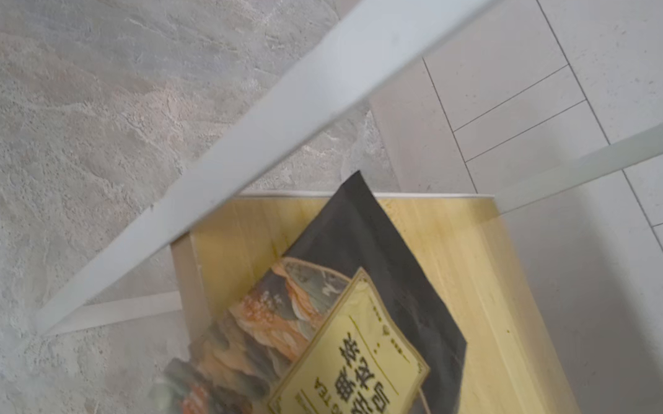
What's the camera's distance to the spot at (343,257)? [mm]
130 mm

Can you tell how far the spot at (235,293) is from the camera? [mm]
104 mm

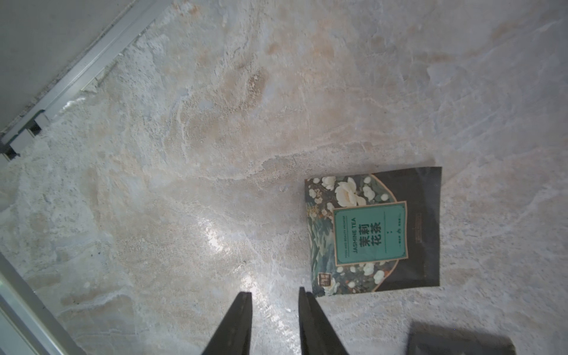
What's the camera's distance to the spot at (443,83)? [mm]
127 mm

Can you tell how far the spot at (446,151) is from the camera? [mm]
130 mm

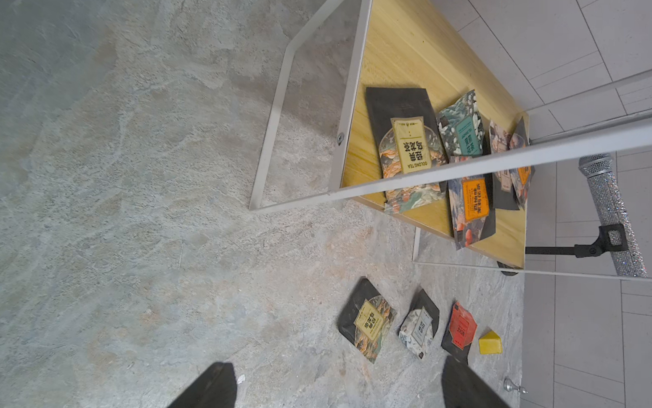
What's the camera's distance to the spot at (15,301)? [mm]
213 mm

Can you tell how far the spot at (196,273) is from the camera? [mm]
278 mm

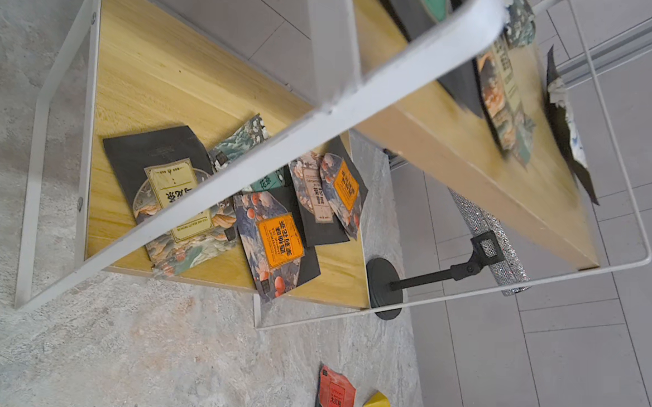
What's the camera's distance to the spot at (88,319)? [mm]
299 mm

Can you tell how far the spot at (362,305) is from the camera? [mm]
376 mm

